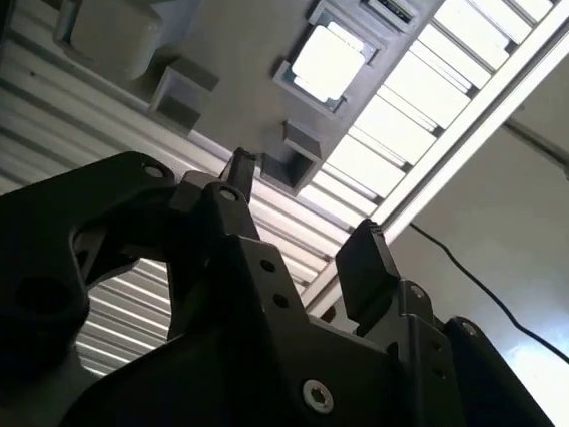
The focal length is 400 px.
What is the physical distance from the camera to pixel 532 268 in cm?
147.4

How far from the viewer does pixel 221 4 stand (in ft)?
0.911

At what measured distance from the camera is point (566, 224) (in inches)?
53.89

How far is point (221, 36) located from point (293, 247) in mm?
201

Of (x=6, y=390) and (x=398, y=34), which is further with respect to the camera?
(x=398, y=34)

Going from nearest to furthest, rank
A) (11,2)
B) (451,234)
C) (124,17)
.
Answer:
1. (124,17)
2. (11,2)
3. (451,234)

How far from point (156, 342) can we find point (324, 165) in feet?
0.957

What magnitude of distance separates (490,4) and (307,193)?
0.664 feet

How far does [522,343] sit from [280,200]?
1784mm

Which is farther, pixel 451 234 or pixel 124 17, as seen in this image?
pixel 451 234

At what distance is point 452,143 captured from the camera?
1.110 feet

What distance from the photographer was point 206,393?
0.214 ft

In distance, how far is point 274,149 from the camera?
33.4cm

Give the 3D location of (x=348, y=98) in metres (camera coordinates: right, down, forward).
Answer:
(0.050, -0.090, 0.310)

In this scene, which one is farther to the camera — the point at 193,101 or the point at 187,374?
the point at 193,101

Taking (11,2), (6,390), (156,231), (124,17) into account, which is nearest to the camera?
(6,390)

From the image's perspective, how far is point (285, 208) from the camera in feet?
1.221

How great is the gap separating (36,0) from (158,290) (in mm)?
275

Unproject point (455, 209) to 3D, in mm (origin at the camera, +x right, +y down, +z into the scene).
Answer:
(589, -12, 1353)

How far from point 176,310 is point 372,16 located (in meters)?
0.262

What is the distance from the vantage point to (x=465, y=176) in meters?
1.284

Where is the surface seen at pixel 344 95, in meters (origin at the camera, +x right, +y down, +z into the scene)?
(0.046, -0.092, 0.308)

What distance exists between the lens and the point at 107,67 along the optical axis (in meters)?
0.167
